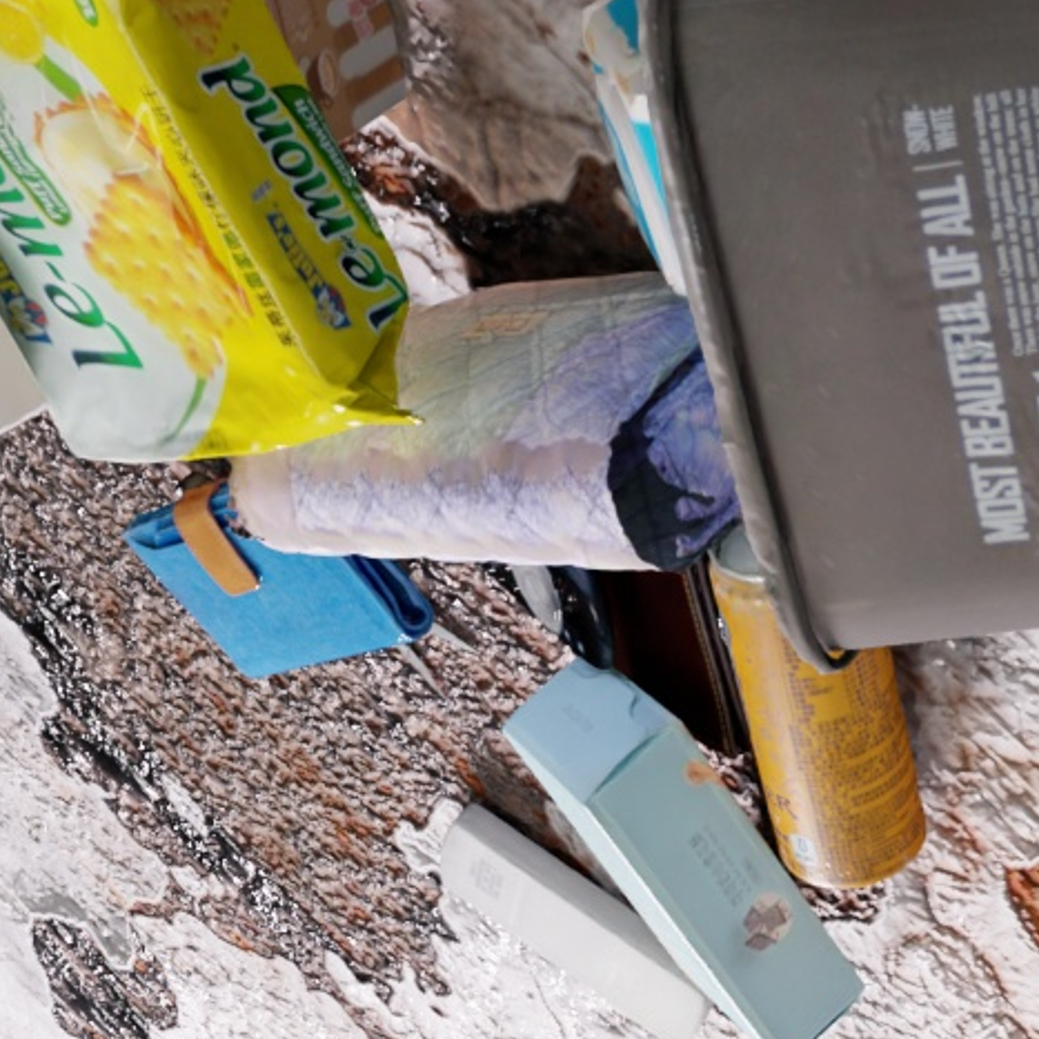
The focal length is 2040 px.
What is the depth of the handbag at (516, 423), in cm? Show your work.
Edges: (231, 465), (719, 422)
Actual size parallel to the image plane ≈ 17.2 cm
Size in the image = sqrt((719 - 231)^2 + (465 - 422)^2) = 490 px
Depth = focal length * actual size / size in the image = 2040 * 17.2 / 490 = 71.6 cm
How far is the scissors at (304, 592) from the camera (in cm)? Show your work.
Edges: (138, 517), (410, 644)
Actual size parallel to the image plane ≈ 14.0 cm
Size in the image = sqrt((410 - 138)^2 + (644 - 517)^2) = 300 px
Depth = focal length * actual size / size in the image = 2040 * 14.0 / 300 = 95.2 cm
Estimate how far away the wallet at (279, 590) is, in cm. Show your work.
Edges: (137, 517), (409, 644)
Actual size parallel to the image plane ≈ 13.8 cm
Size in the image = sqrt((409 - 137)^2 + (644 - 517)^2) = 300 px
Depth = focal length * actual size / size in the image = 2040 * 13.8 / 300 = 93.8 cm
